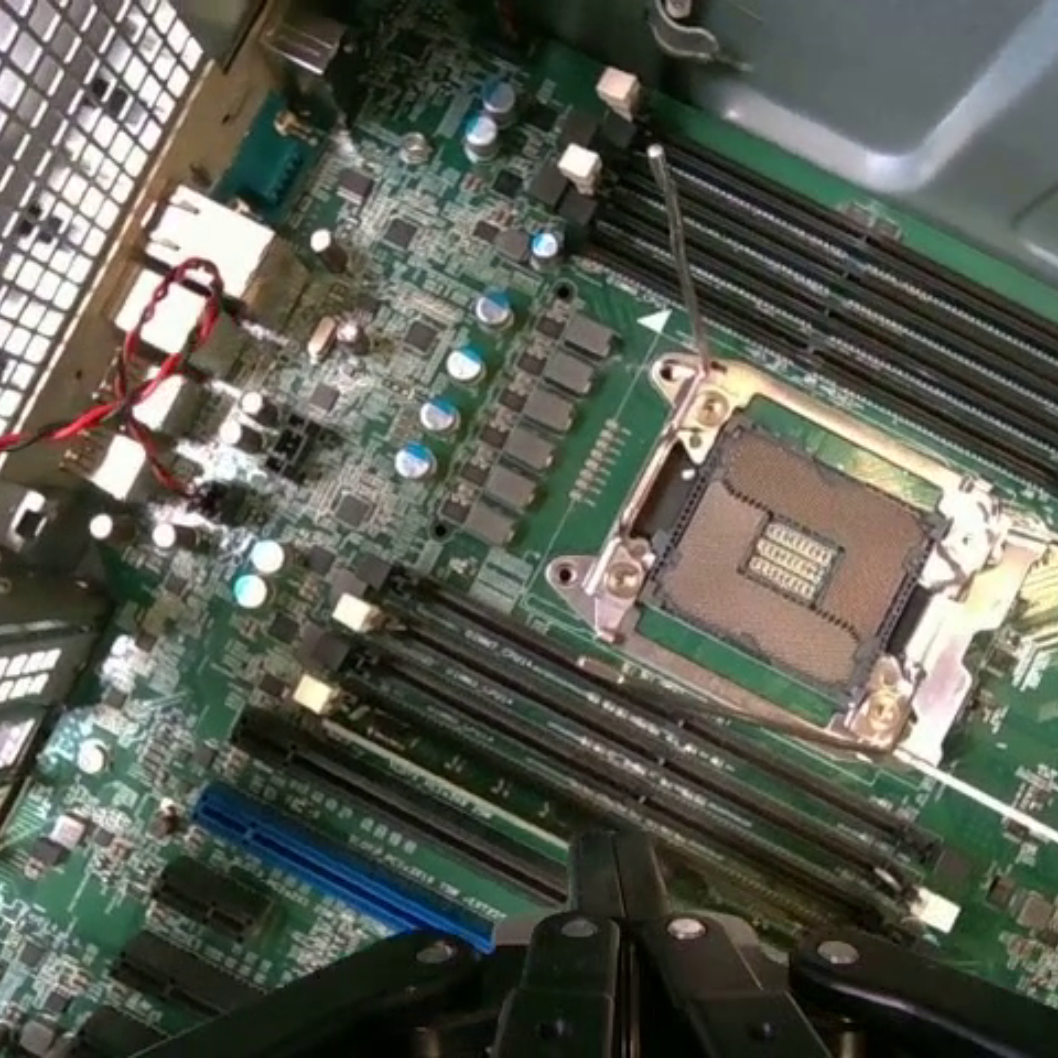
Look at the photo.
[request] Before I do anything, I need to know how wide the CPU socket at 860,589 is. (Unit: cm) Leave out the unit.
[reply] 8.5
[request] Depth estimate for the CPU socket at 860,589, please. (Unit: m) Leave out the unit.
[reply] 0.211
